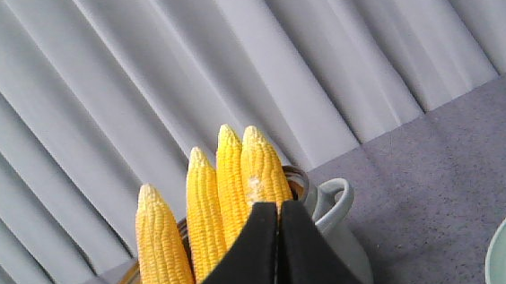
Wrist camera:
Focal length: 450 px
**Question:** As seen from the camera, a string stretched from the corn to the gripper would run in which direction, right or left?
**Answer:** right

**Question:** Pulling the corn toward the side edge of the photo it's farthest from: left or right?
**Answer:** right

